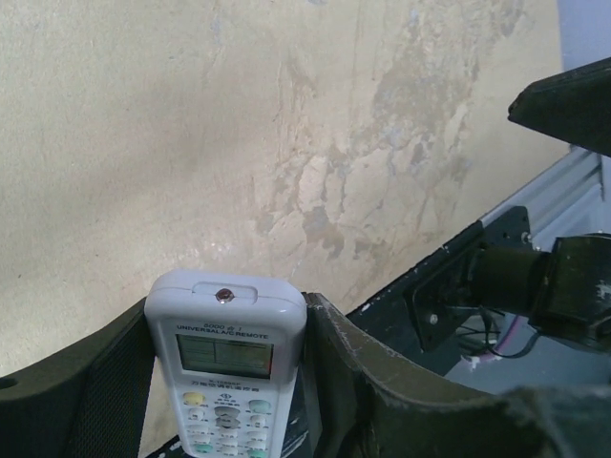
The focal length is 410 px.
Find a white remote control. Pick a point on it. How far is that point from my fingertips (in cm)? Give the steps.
Where the fingertips would meet: at (235, 300), depth ≈ 14.8 cm
White remote control: at (226, 320), depth ≈ 11.6 cm
Forward = object depth - fingertip depth = 11.6 - 14.8 = -3.2 cm
Right of the fingertips ≈ -0.1 cm
Down from the fingertips ≈ 0.0 cm
Straight-line distance = sqrt(forward^2 + right^2 + down^2) = sqrt((-3.2)^2 + (-0.1)^2 + 0.0^2) = 3.2 cm
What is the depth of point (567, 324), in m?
0.308
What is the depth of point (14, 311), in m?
0.216
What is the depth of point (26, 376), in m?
0.077
